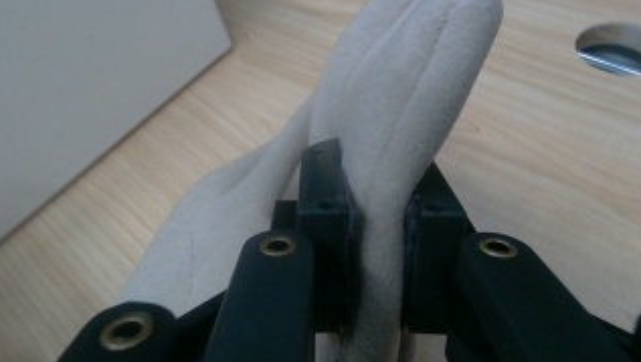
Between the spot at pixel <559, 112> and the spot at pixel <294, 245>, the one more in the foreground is the spot at pixel <294, 245>.
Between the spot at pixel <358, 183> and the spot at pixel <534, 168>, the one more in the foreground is the spot at pixel <358, 183>.
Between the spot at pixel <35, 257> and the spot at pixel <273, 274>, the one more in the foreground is the spot at pixel <273, 274>.
